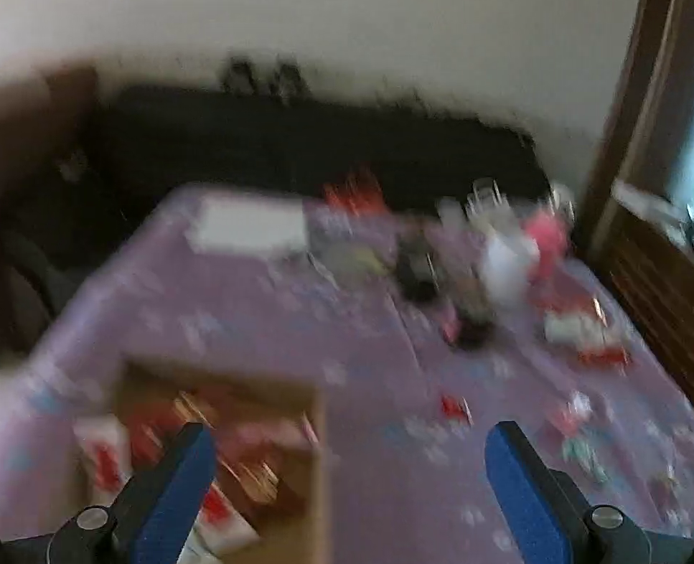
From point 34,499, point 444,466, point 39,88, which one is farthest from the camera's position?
point 39,88

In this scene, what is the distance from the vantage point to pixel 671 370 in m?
1.049

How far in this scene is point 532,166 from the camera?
1.709 meters

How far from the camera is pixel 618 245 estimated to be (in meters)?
1.457

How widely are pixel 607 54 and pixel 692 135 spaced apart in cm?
60.8

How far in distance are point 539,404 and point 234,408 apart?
367 mm

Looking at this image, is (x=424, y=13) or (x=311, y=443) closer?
(x=311, y=443)

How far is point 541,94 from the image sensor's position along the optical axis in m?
1.730

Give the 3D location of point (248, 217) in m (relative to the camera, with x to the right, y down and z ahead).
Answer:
(-0.177, -0.118, 0.782)

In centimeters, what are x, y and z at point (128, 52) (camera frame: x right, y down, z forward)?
(-94.2, -100.8, 156.7)

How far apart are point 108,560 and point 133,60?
6.674 ft

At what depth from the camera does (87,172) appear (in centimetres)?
142.2

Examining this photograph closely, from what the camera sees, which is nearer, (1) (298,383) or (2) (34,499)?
(2) (34,499)

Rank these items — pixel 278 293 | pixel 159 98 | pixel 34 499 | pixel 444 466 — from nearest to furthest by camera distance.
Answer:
pixel 34 499 < pixel 444 466 < pixel 278 293 < pixel 159 98

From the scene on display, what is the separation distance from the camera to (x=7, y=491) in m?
0.257

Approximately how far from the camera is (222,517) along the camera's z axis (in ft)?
0.977

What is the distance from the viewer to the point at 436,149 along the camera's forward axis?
1653 millimetres

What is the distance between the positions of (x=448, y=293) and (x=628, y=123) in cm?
146.4

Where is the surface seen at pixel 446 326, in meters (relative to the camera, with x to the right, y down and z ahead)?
(0.140, 0.062, 0.613)

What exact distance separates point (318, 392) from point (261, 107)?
4.628 ft

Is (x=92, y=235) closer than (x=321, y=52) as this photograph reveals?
Yes

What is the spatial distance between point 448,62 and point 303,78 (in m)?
0.606

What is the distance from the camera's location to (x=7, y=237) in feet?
3.546
